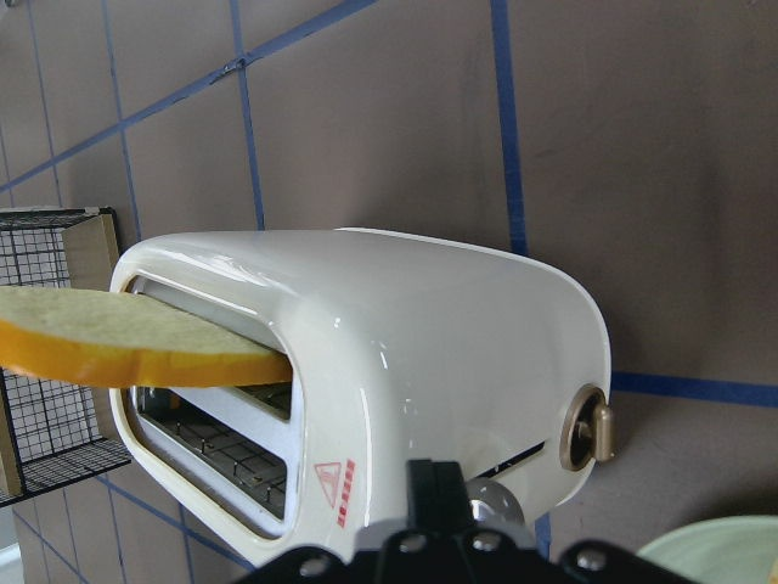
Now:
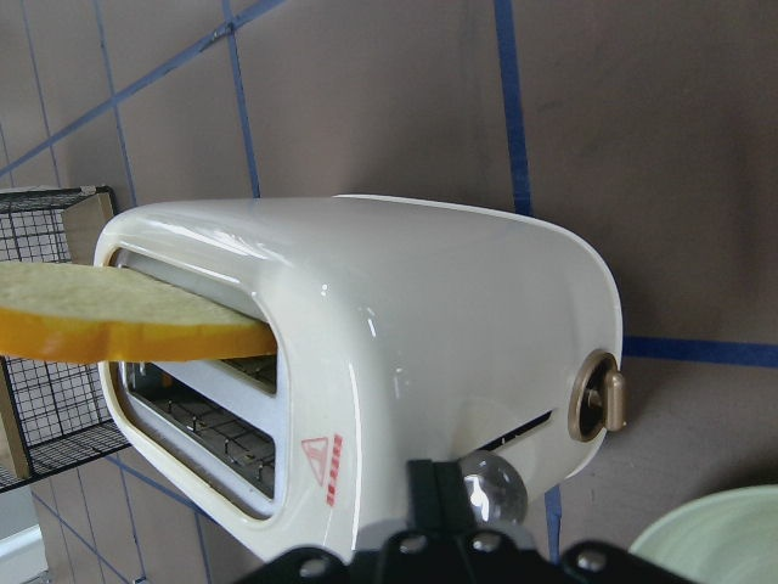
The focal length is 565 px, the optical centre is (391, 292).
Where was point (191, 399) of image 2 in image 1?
[198, 421]
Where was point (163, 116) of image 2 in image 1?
[171, 143]
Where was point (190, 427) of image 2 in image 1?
[198, 449]
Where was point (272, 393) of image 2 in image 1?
[286, 419]
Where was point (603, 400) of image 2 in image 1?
[593, 432]
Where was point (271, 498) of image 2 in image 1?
[281, 519]
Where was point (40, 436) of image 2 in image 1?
[31, 453]
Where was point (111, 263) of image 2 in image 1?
[127, 289]
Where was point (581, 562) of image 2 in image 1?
on the gripper
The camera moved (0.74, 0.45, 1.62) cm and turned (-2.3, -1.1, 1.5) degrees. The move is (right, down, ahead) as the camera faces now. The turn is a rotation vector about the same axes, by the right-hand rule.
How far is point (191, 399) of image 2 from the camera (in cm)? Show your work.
Same point in image 1: (198, 421)
Lens distortion: small
Without the rotation = (198, 421) rotated by (2.3, 1.1, -1.5) degrees = (215, 401)
Disparity in x = 215 - 191 = 24 px
Pixels from centre = 215 - 391 = -176 px
Depth = (focal length × move right - pixels from centre × move ahead) / disparity = (565 × 0.74 - (-176) × 1.62) / 24 = (418.1 - (-285.12)) / 24 = 703.22 / 24 = 29.3 cm
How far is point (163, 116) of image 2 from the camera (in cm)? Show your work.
Same point in image 1: (171, 143)
Lens distortion: small
Without the rotation = (171, 143) rotated by (2.3, 1.1, -1.5) degrees = (177, 125)
Disparity in x = 177 - 163 = 14 px
Pixels from centre = 177 - 391 = -214 px
Depth = (focal length × move right - pixels from centre × move ahead) / disparity = (565 × 0.74 - (-214) × 1.62) / 14 = (418.1 - (-346.68)) / 14 = 764.78 / 14 = 54.6 cm
